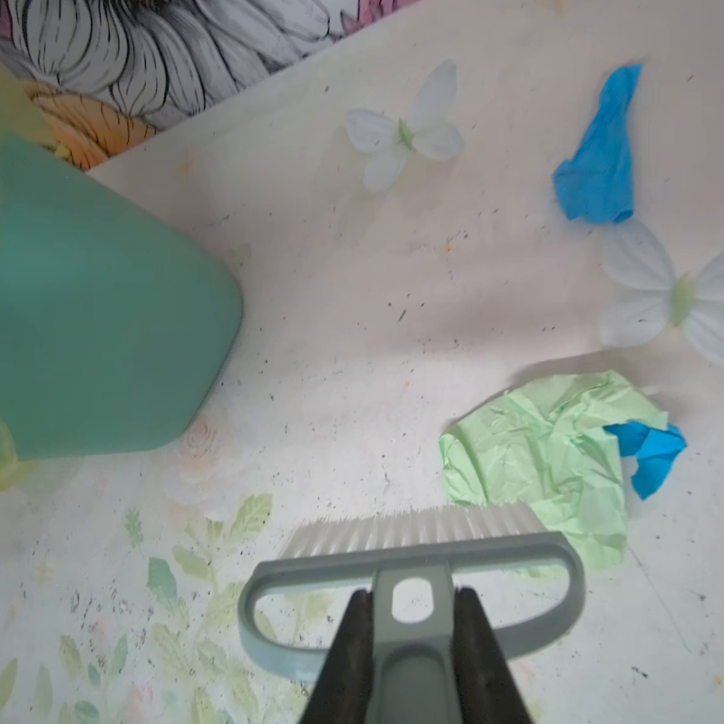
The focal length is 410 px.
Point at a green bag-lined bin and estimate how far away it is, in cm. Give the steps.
Pixel: (111, 320)
Endpoints: (101, 454), (122, 196)
Size in the image = √((122 − 101)² + (454 − 196)²) = 259 px
Physical size ≈ 18.2 cm
Distance = focal length × physical size / size in the image = 410 × 18.2 / 259 = 28.8 cm
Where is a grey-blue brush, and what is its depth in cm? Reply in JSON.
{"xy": [411, 553], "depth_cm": 9.8}
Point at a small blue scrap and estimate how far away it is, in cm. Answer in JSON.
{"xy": [653, 456], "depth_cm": 23.9}
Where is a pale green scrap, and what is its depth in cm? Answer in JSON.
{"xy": [538, 453], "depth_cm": 27.4}
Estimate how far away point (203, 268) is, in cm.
33.9
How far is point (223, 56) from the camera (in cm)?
40.2
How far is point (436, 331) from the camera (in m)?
0.31
